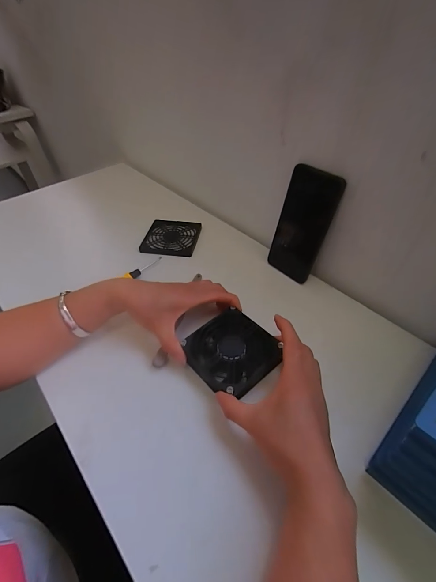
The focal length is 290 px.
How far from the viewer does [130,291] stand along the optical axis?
36.5cm

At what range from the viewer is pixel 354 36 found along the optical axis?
0.31 metres

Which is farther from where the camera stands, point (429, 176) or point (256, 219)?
point (256, 219)

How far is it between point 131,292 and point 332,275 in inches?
11.58

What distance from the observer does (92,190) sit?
73.0 cm

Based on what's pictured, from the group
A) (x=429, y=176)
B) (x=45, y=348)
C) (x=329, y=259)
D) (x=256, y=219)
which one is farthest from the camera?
(x=256, y=219)

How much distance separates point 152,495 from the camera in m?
0.28

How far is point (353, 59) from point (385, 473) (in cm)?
43.1

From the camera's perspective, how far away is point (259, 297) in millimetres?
481

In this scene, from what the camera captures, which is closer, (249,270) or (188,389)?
(188,389)

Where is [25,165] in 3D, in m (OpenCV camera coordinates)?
(-0.888, -0.580, 1.356)

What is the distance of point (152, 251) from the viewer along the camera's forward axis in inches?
20.64

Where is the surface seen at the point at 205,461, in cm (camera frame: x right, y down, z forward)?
(-1.2, 16.9, 29.1)

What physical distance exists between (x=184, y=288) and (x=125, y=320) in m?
0.10

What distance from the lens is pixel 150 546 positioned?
0.25 meters

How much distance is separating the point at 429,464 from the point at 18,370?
1.375 ft

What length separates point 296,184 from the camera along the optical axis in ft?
1.33

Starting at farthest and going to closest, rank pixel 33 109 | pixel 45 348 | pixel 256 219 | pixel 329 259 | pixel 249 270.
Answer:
pixel 33 109
pixel 256 219
pixel 249 270
pixel 329 259
pixel 45 348

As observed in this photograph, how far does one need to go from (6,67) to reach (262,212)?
1.27 m

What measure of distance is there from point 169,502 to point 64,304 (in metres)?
0.25

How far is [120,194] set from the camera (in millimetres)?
728

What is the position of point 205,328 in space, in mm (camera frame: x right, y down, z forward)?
(-15, 47, 374)
